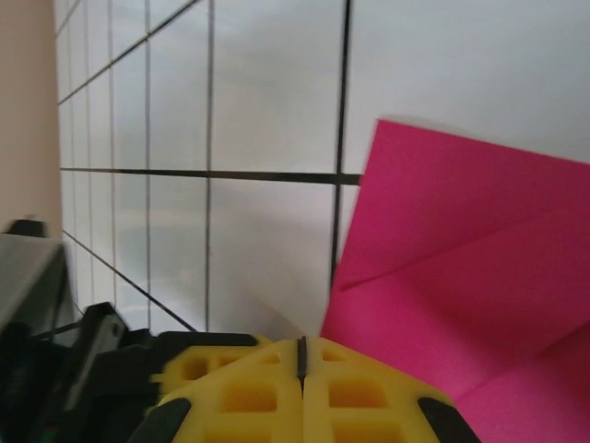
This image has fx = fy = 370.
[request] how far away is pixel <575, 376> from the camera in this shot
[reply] 82 mm
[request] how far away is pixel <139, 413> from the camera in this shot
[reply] 120 mm
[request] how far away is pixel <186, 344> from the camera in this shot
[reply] 137 mm
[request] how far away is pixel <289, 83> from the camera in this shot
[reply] 151 mm
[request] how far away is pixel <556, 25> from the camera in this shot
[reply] 81 mm
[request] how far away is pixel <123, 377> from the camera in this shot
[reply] 125 mm
